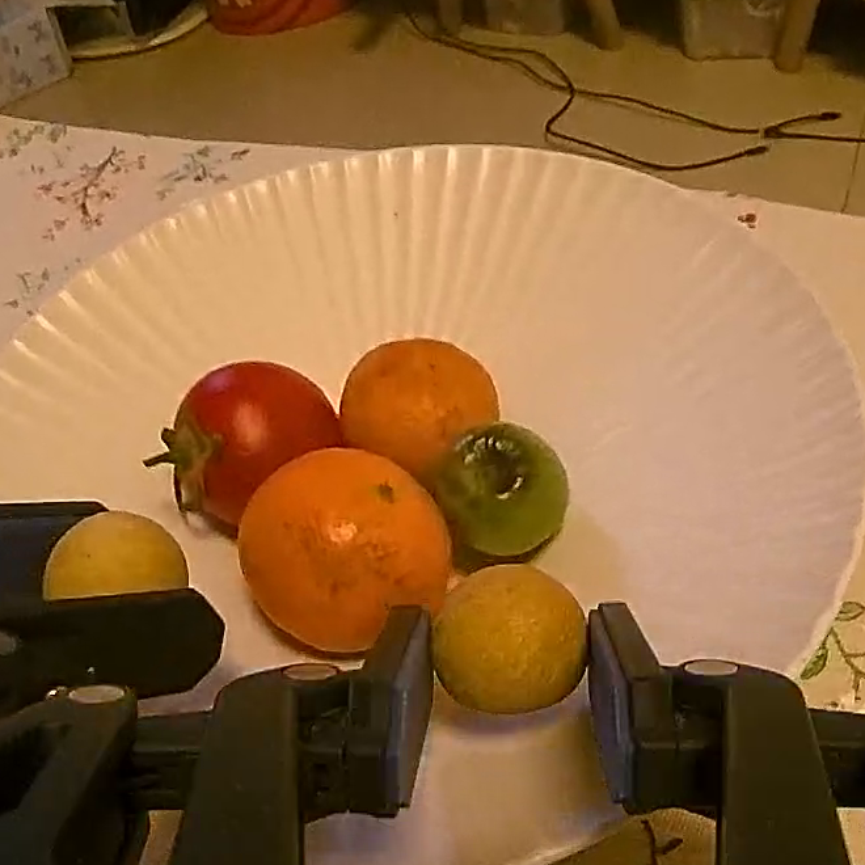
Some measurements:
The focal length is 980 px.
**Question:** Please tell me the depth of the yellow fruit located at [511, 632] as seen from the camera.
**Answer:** 141 mm

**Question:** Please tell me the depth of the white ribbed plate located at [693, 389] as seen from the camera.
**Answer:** 222 mm

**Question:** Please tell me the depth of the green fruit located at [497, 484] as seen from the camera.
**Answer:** 195 mm

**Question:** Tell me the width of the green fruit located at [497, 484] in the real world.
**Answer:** 25 mm

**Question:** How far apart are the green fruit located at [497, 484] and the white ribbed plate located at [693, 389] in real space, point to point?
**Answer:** 56 mm

